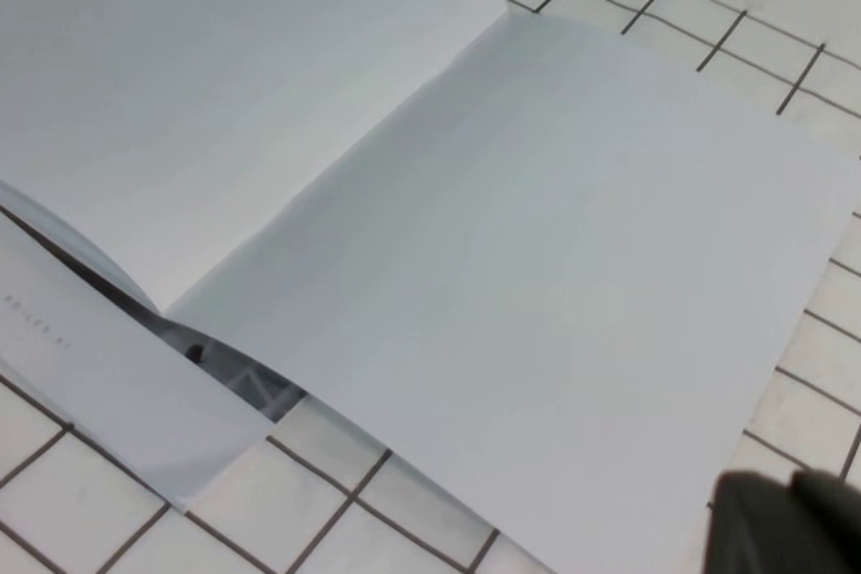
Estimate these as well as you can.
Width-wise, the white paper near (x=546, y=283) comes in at 21.0 centimeters.
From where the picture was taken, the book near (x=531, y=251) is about 43.7 centimeters away.
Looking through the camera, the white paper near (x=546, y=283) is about 42.6 centimeters away.
